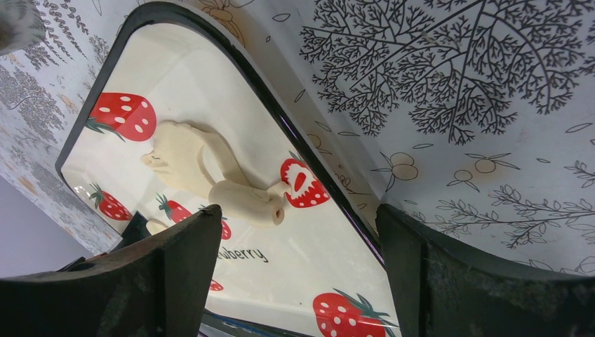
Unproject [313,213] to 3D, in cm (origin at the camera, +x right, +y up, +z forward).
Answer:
(0.8, -2.4, 17.3)

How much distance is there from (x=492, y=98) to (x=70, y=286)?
0.117 metres

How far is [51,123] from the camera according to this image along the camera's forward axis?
29.1 centimetres

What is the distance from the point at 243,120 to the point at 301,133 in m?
0.031

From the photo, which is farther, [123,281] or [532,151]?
[532,151]

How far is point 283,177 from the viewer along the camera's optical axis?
6.49 inches

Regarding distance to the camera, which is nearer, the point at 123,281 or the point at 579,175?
the point at 123,281

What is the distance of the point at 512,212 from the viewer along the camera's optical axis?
0.117 m

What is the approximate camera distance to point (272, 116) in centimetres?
13.7

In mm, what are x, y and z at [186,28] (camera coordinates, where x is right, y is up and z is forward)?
(-48, 61, 128)

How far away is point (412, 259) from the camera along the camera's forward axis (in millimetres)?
100

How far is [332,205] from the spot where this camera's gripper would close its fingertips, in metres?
0.021

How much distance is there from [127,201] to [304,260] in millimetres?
208

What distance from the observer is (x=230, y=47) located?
125 millimetres

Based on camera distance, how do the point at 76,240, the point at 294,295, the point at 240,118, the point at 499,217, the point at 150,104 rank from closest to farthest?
the point at 499,217
the point at 240,118
the point at 150,104
the point at 294,295
the point at 76,240

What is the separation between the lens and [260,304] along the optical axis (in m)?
0.322

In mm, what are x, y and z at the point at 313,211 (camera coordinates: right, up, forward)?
(7, -22, 172)

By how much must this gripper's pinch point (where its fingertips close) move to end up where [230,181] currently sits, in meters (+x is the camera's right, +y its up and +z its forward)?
(-0.040, 0.013, 0.029)

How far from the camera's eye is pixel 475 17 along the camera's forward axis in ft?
0.275

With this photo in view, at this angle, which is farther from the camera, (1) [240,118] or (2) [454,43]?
(1) [240,118]

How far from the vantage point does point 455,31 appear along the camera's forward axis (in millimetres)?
88

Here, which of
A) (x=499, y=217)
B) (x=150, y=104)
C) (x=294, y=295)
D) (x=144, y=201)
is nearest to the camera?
(x=499, y=217)

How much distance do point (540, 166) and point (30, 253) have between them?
94.8cm

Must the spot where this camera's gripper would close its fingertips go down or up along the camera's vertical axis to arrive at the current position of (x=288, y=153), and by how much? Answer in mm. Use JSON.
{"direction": "up", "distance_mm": 27}

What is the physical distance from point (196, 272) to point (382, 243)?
0.081 meters

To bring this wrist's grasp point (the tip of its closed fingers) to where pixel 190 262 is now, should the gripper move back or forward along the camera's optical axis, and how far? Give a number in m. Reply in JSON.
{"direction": "back", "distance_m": 0.042}

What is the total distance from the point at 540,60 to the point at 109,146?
0.900 ft
